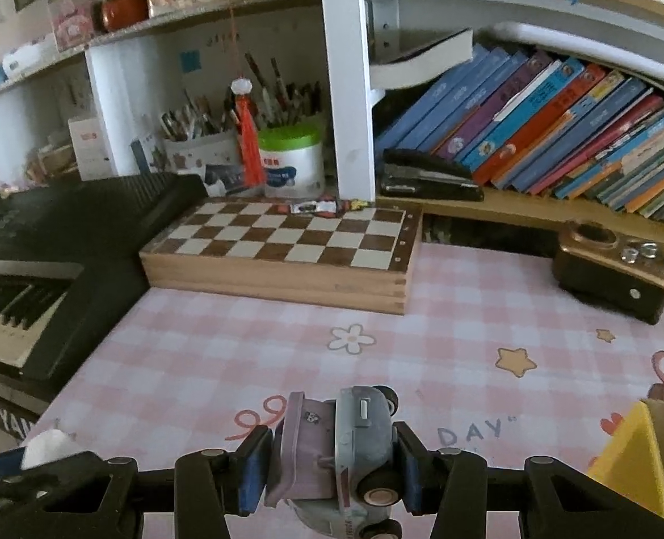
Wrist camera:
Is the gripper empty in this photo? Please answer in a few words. No, it is not.
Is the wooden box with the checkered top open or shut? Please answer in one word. Shut
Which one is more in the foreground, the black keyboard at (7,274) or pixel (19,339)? That would be pixel (19,339).
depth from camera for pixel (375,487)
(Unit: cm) Somewhere near 9.7 cm.
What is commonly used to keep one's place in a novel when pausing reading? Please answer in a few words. A bookmark
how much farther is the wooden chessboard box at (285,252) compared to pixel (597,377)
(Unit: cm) I'd say 10.1 cm.
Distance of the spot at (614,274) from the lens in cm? 34.1 cm, roughly.
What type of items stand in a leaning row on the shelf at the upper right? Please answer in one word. Books
